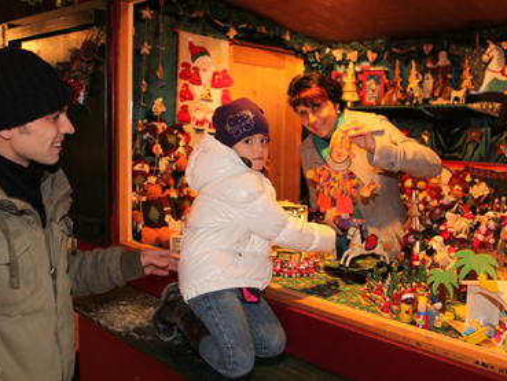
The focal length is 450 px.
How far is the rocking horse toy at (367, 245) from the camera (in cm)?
247.3
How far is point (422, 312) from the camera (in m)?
1.840
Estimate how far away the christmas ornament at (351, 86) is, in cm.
352.4
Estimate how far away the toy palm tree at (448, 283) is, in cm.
196.9
